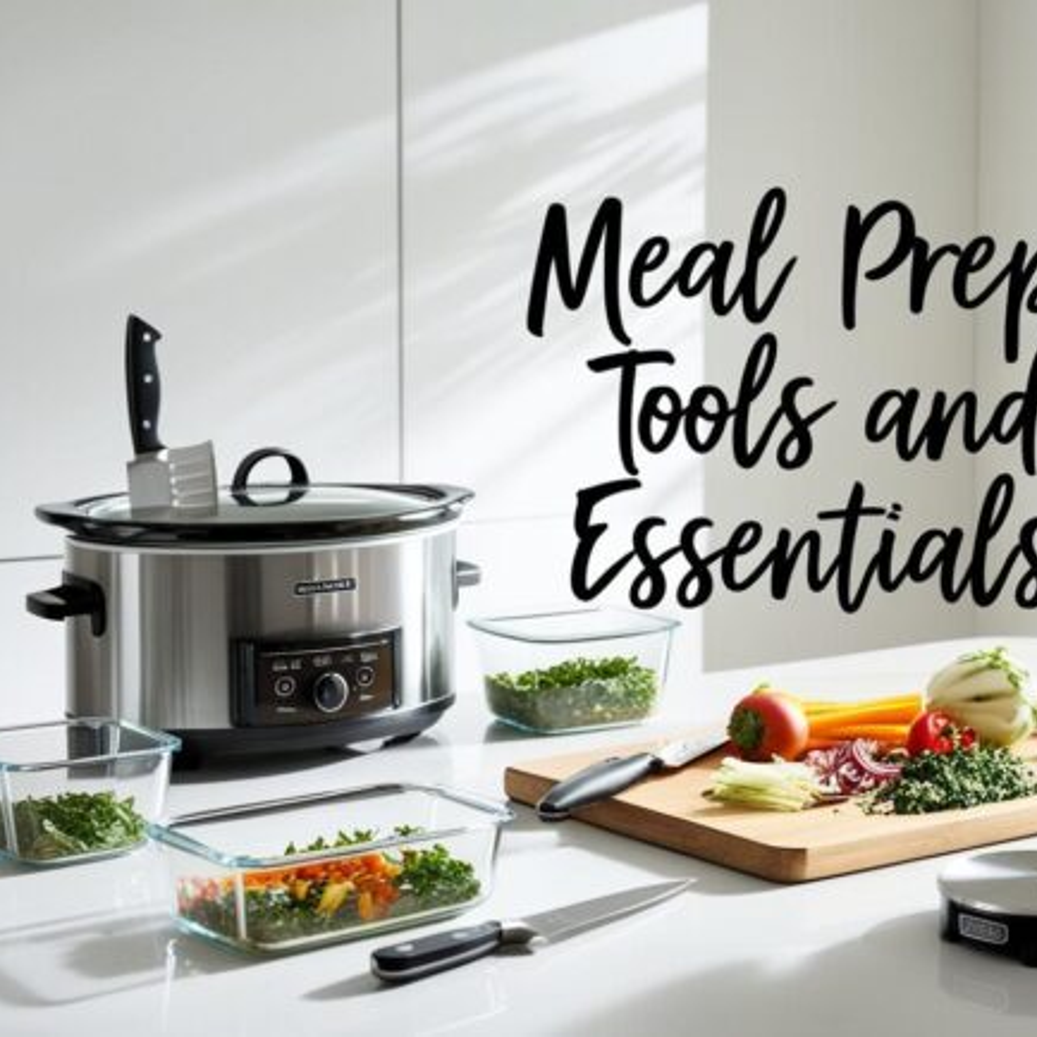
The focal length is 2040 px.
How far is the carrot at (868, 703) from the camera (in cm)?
199.2
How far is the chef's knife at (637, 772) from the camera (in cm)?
177.2
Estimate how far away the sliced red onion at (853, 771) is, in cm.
182.5
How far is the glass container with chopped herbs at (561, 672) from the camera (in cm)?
209.8
